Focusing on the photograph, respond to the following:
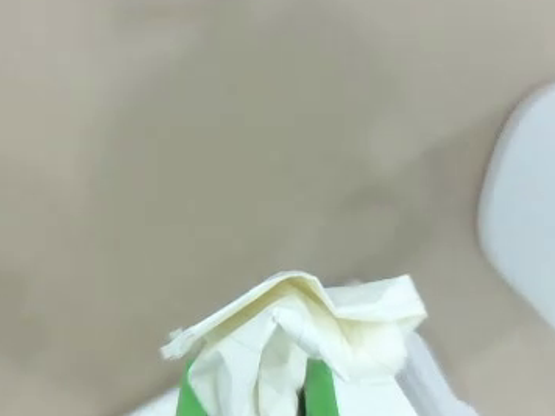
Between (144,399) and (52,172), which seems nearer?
(52,172)

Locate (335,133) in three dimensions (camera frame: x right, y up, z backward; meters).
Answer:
(0.029, 0.037, -0.279)

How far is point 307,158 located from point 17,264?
161 millimetres

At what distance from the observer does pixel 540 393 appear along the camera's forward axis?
1.223 ft

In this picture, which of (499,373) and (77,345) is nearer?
(77,345)

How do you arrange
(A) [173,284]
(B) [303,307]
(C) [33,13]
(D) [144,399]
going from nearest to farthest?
1. (B) [303,307]
2. (C) [33,13]
3. (A) [173,284]
4. (D) [144,399]

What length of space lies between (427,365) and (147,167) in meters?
0.163

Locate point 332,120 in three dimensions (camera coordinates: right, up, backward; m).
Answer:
(0.027, 0.043, -0.277)

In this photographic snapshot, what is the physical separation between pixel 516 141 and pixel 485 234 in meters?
0.058

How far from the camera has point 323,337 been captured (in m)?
0.125

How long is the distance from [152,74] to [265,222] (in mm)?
94

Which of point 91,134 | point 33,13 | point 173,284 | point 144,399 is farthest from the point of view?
point 144,399

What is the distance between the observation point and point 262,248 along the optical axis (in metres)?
0.296

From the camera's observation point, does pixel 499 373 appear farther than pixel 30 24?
Yes

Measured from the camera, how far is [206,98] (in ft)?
0.863

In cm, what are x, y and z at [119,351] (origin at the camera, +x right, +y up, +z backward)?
(-8.9, -8.0, -30.4)

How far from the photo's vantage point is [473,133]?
11.43 inches

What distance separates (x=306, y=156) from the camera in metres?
0.281

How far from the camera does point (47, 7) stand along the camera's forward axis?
0.235 meters

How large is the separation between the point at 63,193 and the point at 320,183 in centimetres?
12.9

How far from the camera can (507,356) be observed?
35.2 cm

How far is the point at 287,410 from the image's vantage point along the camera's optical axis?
0.123 m
